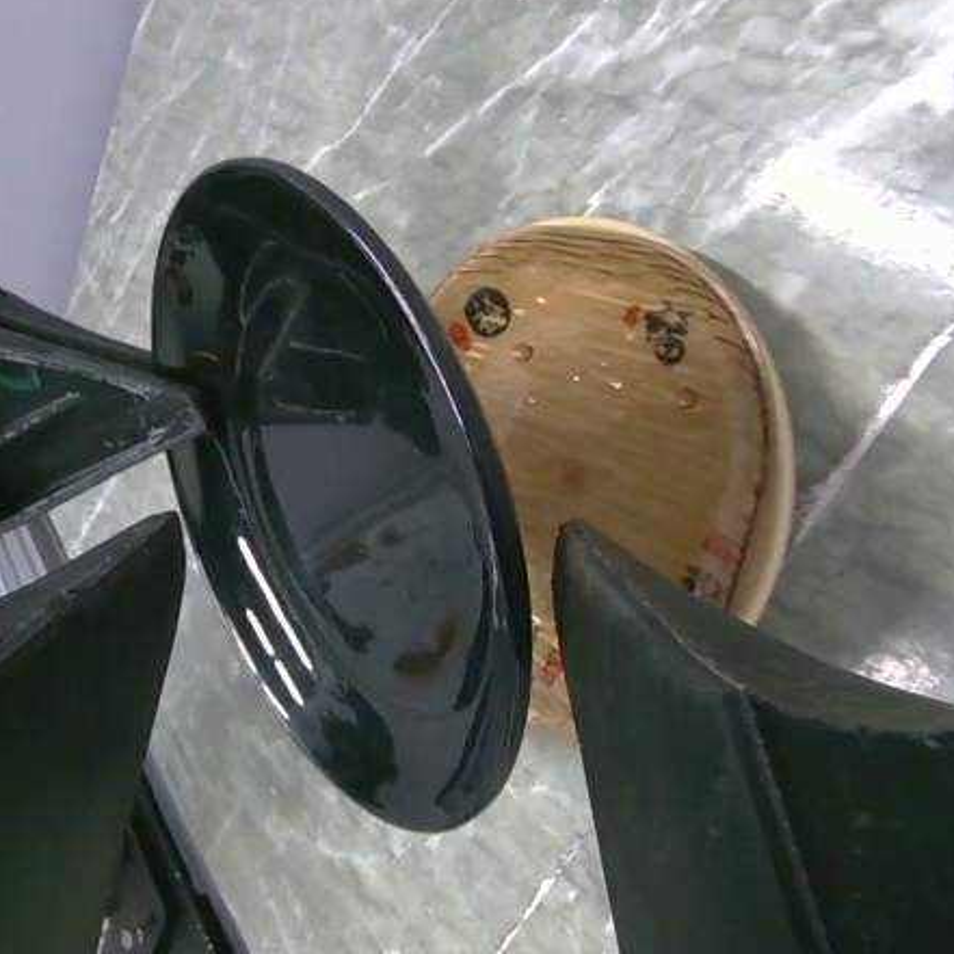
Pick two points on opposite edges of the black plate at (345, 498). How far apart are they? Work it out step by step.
Actual size ≈ 14.1 cm
Edges: (209, 171), (477, 812)
Size in the image = √((477 − 209)² + (812 − 171)²) = 695 px
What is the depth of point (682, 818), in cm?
7.8
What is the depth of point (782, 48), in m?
0.223
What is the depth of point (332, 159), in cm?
37.3
